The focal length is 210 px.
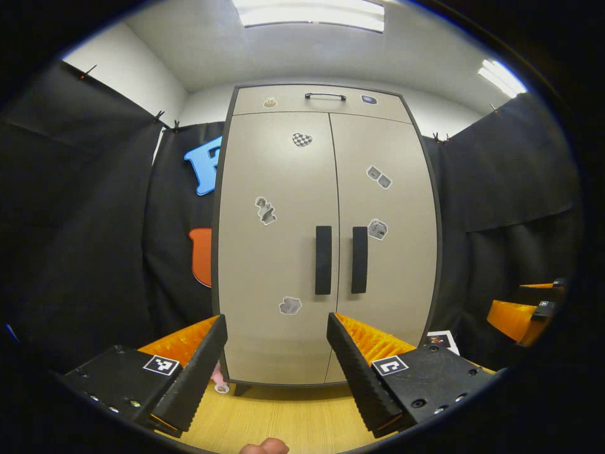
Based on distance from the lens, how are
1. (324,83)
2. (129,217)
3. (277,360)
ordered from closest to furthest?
(277,360) → (324,83) → (129,217)

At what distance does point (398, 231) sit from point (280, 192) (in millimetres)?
272

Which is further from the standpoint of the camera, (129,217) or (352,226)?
(129,217)

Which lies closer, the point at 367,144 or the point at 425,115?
the point at 367,144

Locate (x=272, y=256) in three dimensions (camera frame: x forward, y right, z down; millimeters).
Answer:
(391, -59, 67)

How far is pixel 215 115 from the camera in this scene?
123.3 cm

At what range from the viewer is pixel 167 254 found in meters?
0.756

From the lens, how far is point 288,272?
389 mm

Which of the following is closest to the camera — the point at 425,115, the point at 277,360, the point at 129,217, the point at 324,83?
the point at 277,360

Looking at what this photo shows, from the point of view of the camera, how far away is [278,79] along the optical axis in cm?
139.6

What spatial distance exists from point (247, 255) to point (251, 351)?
25.9 centimetres

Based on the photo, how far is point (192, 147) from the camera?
2.913 feet

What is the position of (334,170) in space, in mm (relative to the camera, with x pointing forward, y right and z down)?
(420, 71, -139)

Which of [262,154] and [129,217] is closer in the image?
[262,154]

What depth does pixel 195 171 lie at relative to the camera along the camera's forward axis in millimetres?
867

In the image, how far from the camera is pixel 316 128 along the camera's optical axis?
435mm

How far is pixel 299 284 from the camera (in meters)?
0.388

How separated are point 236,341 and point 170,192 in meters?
0.823

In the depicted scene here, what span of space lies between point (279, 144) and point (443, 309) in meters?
1.153

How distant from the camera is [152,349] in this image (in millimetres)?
65

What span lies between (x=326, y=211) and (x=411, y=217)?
205 millimetres

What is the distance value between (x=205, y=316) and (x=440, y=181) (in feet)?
4.774

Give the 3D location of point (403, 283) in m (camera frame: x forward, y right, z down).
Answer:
(0.396, 0.229, 0.141)
